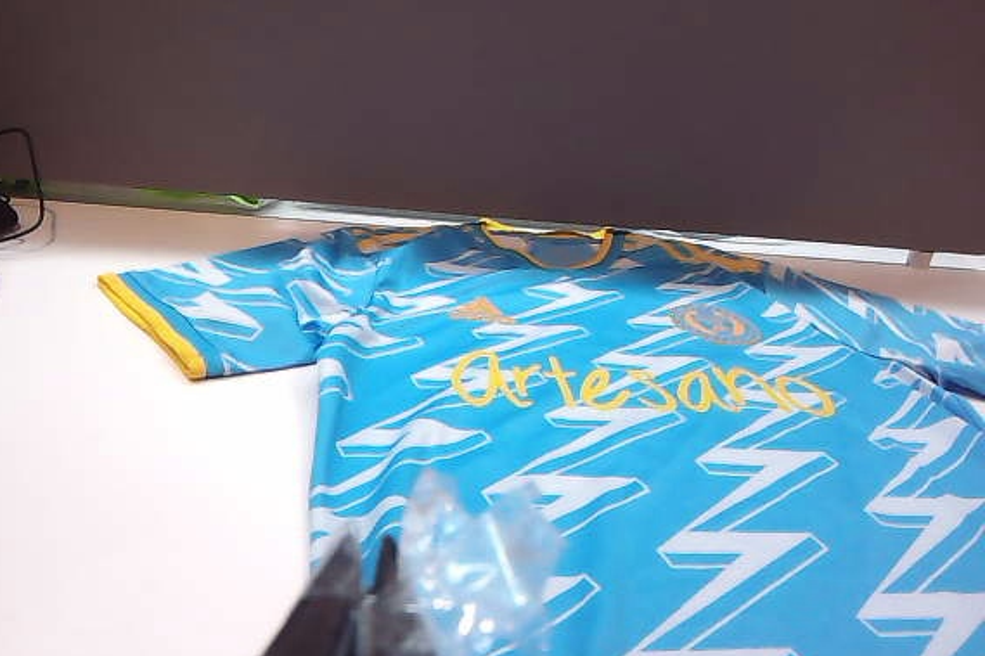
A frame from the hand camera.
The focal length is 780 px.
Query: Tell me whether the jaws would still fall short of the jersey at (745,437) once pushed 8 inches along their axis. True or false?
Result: true
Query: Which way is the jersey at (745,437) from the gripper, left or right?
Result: Easy: right.
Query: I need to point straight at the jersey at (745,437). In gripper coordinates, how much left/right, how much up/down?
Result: The gripper should go 7.6 inches to the right and 10.2 inches down.
